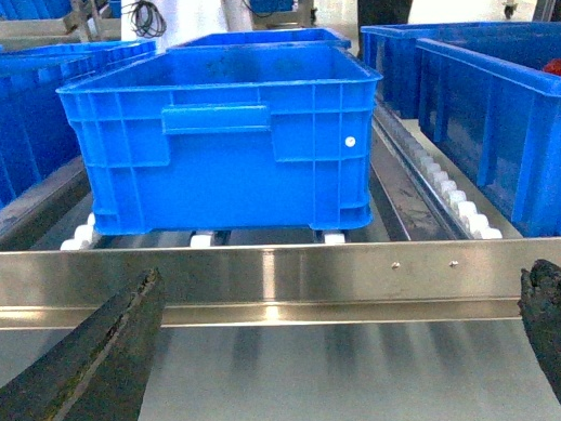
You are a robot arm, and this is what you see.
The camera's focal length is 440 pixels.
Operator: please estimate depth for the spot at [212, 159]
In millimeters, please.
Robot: It's about 439 mm away.
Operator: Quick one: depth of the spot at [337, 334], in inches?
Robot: Maybe 31.8 in.
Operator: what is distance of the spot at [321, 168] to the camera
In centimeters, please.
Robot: The spot at [321, 168] sits about 44.6 cm away.
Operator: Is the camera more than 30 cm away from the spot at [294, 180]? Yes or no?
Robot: Yes.
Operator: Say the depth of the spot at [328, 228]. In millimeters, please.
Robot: Roughly 473 mm from the viewpoint.
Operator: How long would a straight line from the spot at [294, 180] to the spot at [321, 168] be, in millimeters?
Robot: Best guess: 31 mm.
